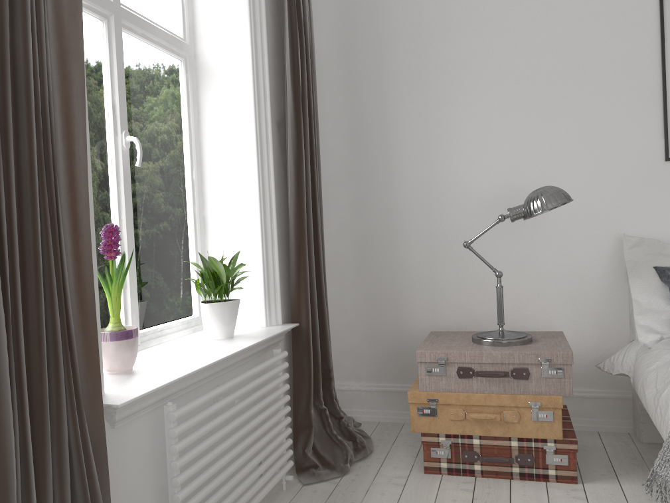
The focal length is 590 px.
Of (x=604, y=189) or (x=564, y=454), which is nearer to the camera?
(x=564, y=454)

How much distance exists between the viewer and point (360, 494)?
245 centimetres

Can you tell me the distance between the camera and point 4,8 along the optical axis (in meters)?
1.23

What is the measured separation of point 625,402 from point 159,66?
9.10 ft

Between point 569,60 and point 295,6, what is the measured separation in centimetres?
143

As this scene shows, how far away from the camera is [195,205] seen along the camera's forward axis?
2.71m

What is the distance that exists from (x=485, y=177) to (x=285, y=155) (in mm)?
1097

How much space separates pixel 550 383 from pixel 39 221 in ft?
6.66

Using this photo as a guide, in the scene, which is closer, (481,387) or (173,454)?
(173,454)

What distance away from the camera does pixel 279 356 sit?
245 cm

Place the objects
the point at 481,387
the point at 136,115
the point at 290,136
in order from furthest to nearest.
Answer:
the point at 290,136 → the point at 481,387 → the point at 136,115

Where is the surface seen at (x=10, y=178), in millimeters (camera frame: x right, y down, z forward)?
(-676, -152, 1227)

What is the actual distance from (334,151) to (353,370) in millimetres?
1281

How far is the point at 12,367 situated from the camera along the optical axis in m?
1.21

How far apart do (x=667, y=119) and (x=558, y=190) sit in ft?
2.80

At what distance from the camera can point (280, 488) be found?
2.55 m

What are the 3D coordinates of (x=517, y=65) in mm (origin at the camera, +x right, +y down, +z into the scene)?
(965, -982, 3111)

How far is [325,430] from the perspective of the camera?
283 centimetres

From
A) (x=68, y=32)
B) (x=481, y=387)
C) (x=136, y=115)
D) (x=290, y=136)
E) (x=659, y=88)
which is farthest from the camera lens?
(x=659, y=88)

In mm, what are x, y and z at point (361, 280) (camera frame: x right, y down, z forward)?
(153, 169, 3402)

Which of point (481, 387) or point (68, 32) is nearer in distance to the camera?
point (68, 32)

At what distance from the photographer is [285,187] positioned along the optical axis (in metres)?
2.90

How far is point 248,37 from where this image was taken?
2650mm
